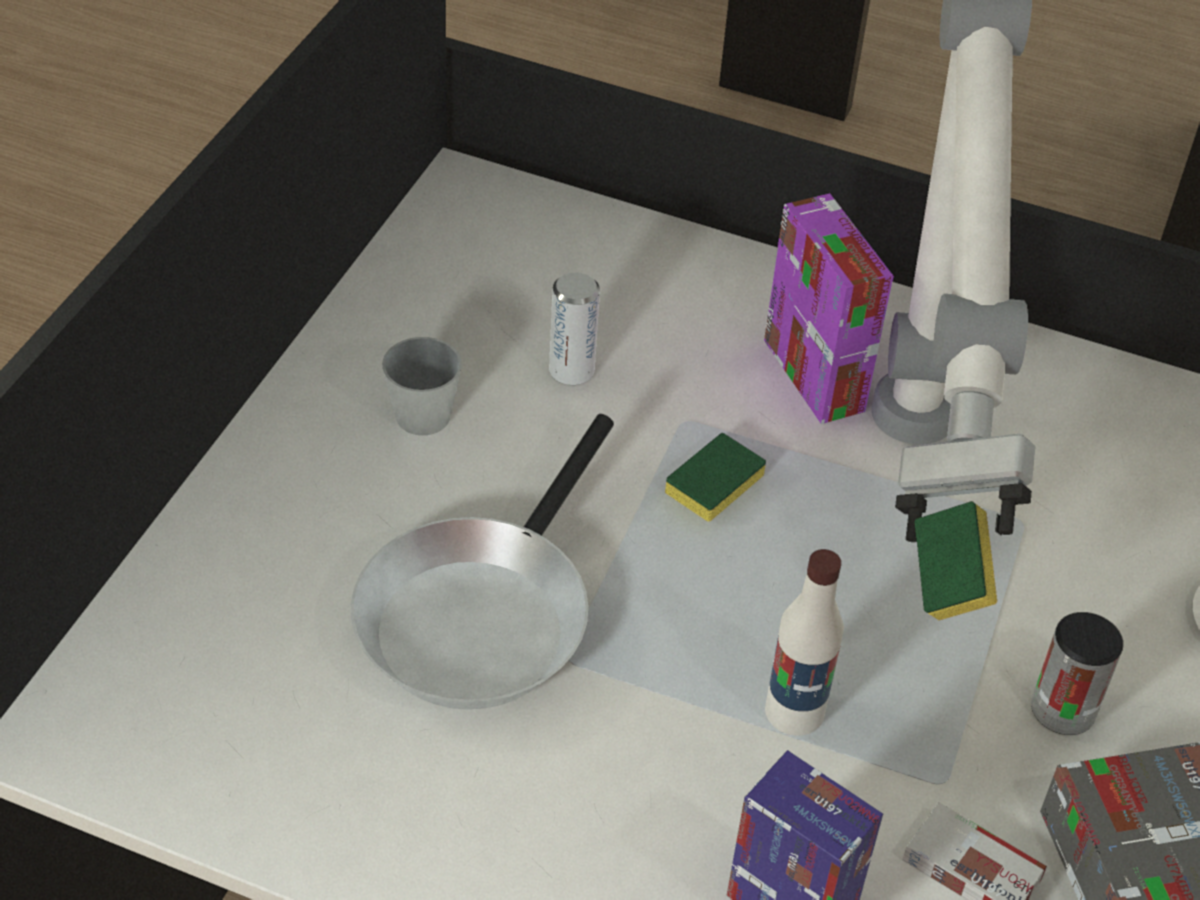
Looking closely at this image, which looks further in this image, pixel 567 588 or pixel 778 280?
pixel 778 280

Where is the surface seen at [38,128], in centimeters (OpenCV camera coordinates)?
(-108.6, -62.2, 382.9)

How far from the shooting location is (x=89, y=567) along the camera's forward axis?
2.010m

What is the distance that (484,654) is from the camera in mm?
2012

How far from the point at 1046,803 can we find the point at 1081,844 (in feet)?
0.252

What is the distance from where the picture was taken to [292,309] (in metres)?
2.290

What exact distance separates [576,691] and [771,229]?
2.550 ft

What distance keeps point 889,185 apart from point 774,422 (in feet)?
1.146

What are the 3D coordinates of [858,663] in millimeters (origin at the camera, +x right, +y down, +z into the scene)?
(265, 219, 2031)

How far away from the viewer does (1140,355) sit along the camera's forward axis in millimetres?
2420

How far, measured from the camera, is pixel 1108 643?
1910 millimetres

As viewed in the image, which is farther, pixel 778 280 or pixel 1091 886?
pixel 778 280

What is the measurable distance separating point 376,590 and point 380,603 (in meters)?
0.014

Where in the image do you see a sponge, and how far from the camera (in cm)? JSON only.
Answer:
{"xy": [955, 561], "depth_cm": 186.9}

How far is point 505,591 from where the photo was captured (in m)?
2.070

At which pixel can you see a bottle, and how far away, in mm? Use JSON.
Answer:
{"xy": [807, 650], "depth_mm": 1867}

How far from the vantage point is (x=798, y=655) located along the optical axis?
187.6 centimetres

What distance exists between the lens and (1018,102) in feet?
13.280

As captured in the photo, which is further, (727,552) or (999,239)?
(727,552)
